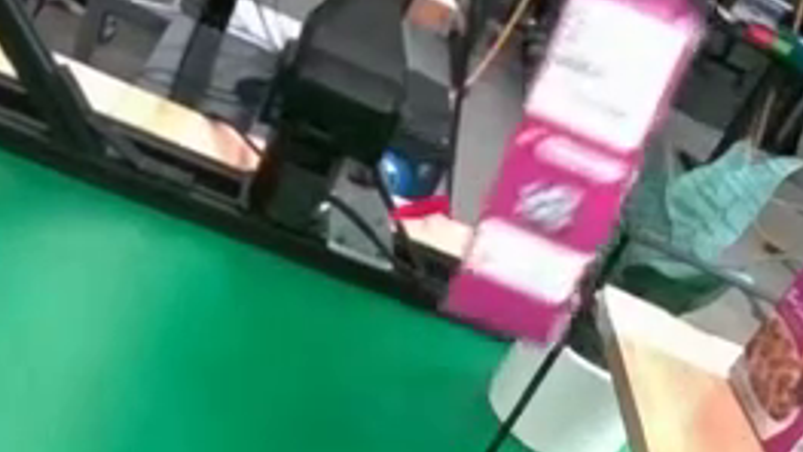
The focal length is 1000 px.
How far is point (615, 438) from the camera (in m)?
0.67
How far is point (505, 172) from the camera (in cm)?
33.0
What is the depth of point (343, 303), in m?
0.69
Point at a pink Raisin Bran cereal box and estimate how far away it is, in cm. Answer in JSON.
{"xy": [630, 22], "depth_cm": 30.5}
